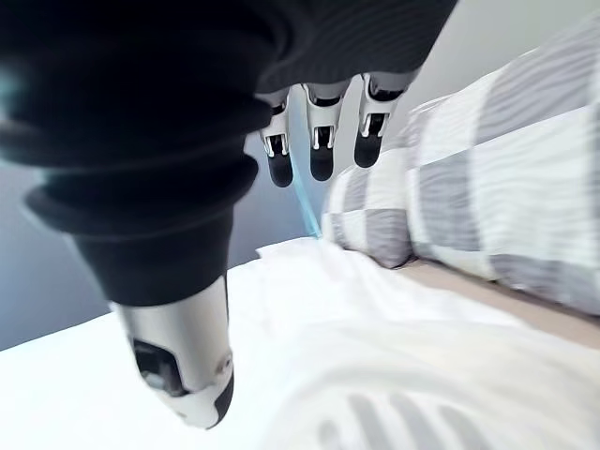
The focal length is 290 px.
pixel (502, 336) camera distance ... 10.3 in
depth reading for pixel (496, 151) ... 13.0 in
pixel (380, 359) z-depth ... 10.9 in
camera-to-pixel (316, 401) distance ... 9.9 in
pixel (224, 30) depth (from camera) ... 2.0 in
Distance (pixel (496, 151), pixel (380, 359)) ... 10.3 in
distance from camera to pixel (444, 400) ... 8.5 in
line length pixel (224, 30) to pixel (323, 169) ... 6.3 in
